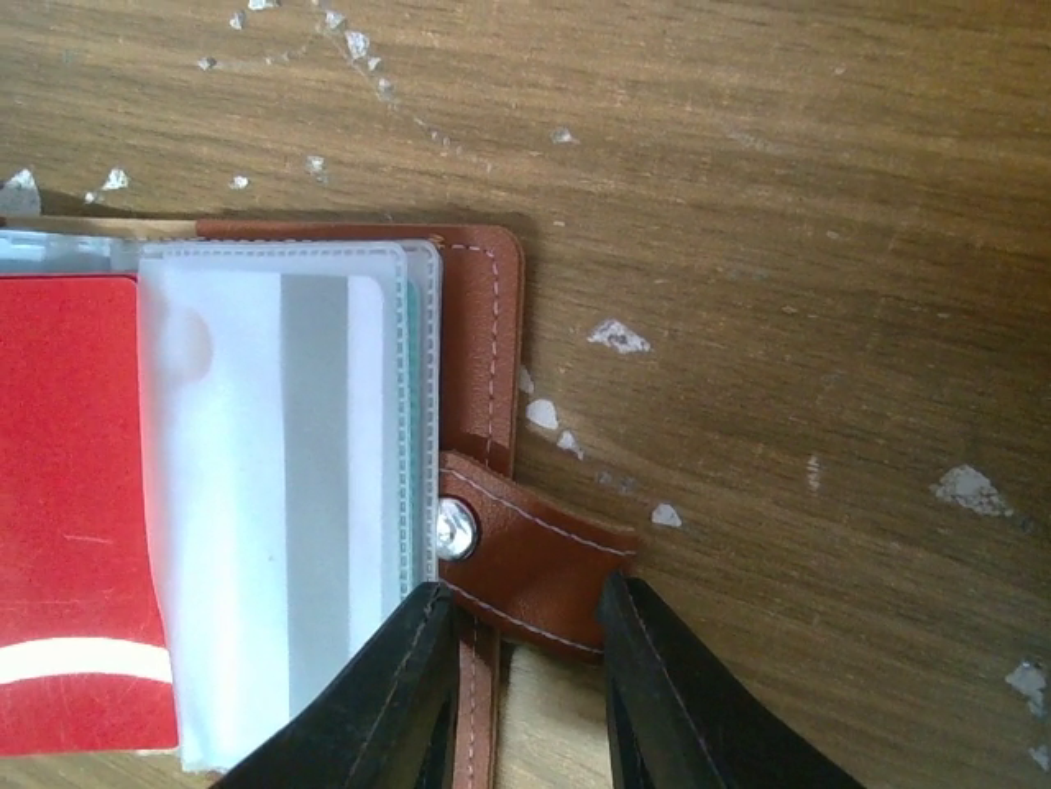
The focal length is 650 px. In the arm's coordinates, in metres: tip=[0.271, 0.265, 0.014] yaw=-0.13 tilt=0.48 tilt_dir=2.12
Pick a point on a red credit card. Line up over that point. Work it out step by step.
Red credit card: pixel (86, 674)
Going straight down, the gripper lands at: (531, 618)
Error right in the image ~ -0.082 m
Error up in the image ~ -0.018 m
Image right, in the arm's axes = (cos(yaw), sin(yaw)) = (cos(-0.13), sin(-0.13)) = (0.992, -0.130)
Image up, in the arm's axes = (-sin(yaw), cos(yaw)) = (0.130, 0.992)
Move = error right * image right + error up * image up = -0.082 * (0.992, -0.130) + (-0.018) * (0.130, 0.992) = (-0.084, -0.007) m
Target = tip + move = (0.271, 0.265) + (-0.084, -0.007) = (0.187, 0.258) m
Length of the move = sqrt((-0.084)**2 + (-0.007)**2) = 0.084 m
Lined up to begin with (within 0.02 m)? 0.084 >= 0.02, so no
